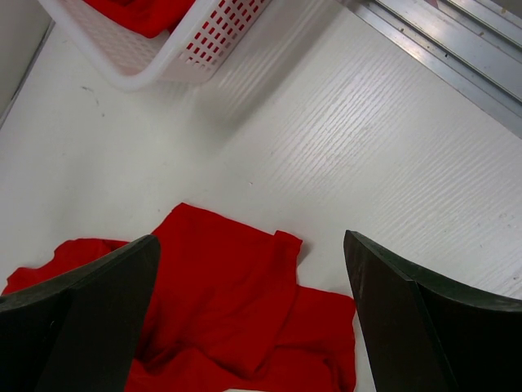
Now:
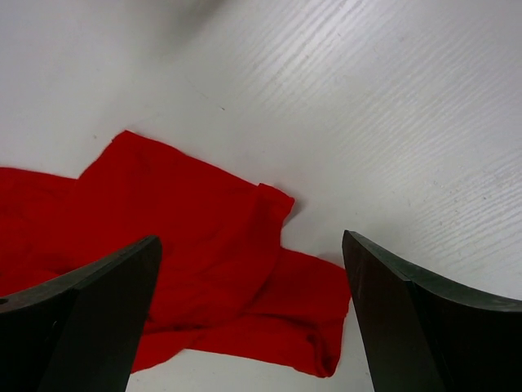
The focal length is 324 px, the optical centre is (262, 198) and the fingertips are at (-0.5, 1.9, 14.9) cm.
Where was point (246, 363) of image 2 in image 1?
out of view
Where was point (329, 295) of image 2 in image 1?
[339, 322]
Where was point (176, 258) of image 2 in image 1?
[216, 300]
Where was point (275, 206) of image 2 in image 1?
[288, 248]
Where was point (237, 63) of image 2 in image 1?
[260, 151]
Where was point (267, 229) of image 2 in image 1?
[284, 267]
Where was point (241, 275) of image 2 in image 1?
[266, 310]
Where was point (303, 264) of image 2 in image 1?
[317, 298]
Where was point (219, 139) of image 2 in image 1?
[247, 204]
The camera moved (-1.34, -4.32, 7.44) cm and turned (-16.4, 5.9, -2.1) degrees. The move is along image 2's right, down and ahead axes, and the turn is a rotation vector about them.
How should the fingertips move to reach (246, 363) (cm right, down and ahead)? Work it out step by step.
Match in image 1: out of view, so can't triangulate
Estimated depth ≈ 28.0 cm
Right of the camera = (x - centre x) × depth / focal length = (246 - 262) × 28.0 / 324 = -1.4 cm
Down from the camera = (y - centre y) × depth / focal length = (363 - 198) × 28.0 / 324 = 14.3 cm
From the fingertips = (right, down, depth) - fingertips = (-1.4, 14.3, 28.0) - (-0.5, 1.9, 14.9) = (-0.9, 12.4, 13.1) cm
Between the fingers? no
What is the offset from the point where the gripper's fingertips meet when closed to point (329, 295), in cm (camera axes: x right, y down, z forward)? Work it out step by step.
Match in image 1: (339, 322)
Lens distortion: small
Without the rotation = (339, 322) rotated by (16.4, -5.9, 2.1) degrees = (298, 224)
Disparity in y = 224 - 295 = -71 px
Pixels from centre = 224 - 198 = 26 px
Depth = (focal length × move down - pixels from centre × move ahead) / disparity = (324 × (-4.32) - 26 × 7.44) / (-71) = (-1399.68 - 193.44) / (-71) = -1593.12 / (-71) = 22.4 cm
Right of the camera = (x - centre x) × depth / focal length = (329 - 262) × 22.4 / 324 = 4.6 cm
Down from the camera = (y - centre y) × depth / focal length = (295 - 198) × 22.4 / 324 = 6.7 cm
From the fingertips = (right, down, depth) - fingertips = (4.6, 6.7, 22.4) - (-0.5, 1.9, 14.9) = (5.1, 4.8, 7.5) cm
Between the fingers? no
